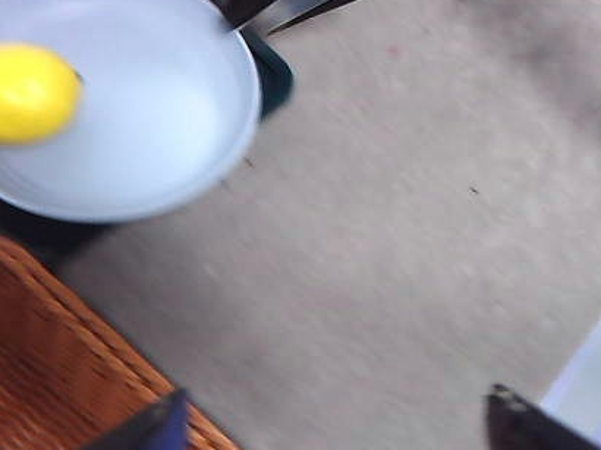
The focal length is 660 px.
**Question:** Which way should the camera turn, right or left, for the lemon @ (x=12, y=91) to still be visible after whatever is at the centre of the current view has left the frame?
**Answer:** left

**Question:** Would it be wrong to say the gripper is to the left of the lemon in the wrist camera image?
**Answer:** yes

